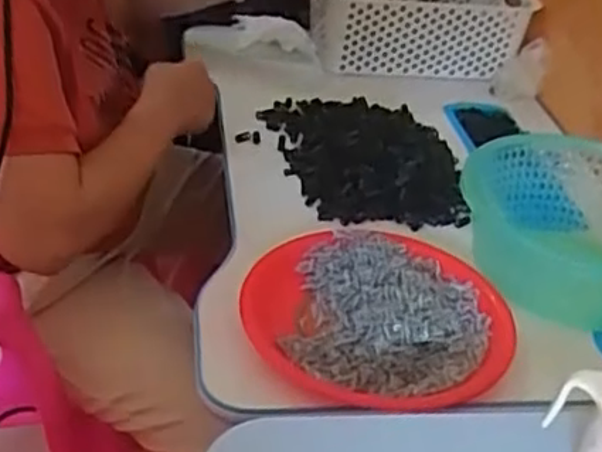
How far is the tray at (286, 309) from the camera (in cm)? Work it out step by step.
Edges: (240, 320), (515, 320)
Actual size ≈ 23.7 cm
Apparent size = 515 - 240 = 275 px
Focal length ≈ 830 px
Distance = focal length * actual size / apparent size = 830 * 23.7 / 275 = 71.5 cm
